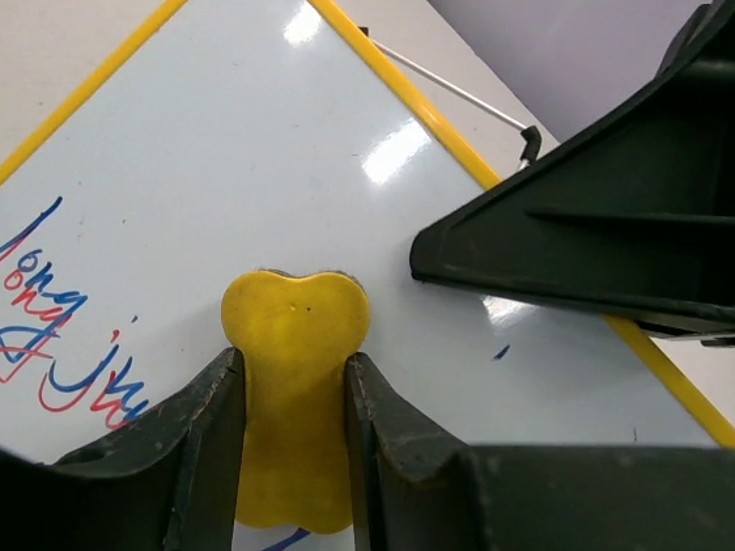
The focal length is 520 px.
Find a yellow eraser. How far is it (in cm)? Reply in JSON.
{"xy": [294, 329], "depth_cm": 13.4}
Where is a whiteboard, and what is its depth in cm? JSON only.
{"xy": [245, 145], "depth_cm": 16.5}
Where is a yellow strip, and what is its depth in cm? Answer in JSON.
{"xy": [667, 372], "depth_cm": 13.7}
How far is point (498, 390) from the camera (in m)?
0.145
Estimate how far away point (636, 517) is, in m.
0.031
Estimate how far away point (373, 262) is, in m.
0.155
